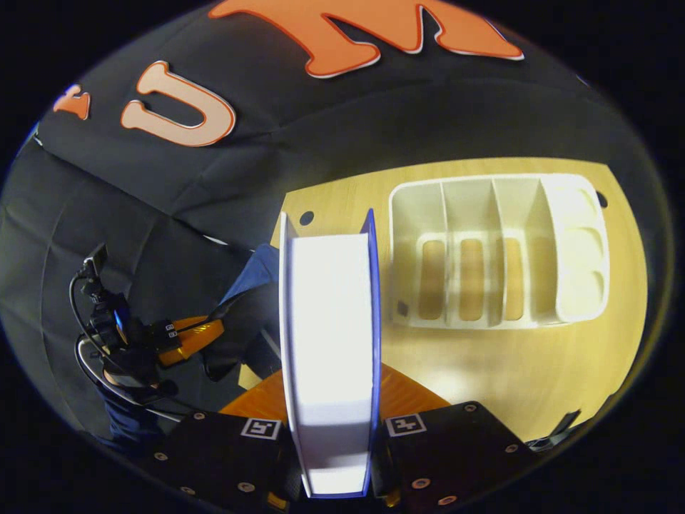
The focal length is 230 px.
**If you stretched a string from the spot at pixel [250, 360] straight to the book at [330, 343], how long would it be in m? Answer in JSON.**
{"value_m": 0.571}

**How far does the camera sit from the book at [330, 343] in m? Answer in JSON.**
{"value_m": 0.098}

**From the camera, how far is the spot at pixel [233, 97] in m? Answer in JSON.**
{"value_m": 0.285}

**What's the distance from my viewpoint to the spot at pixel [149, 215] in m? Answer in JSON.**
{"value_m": 0.615}

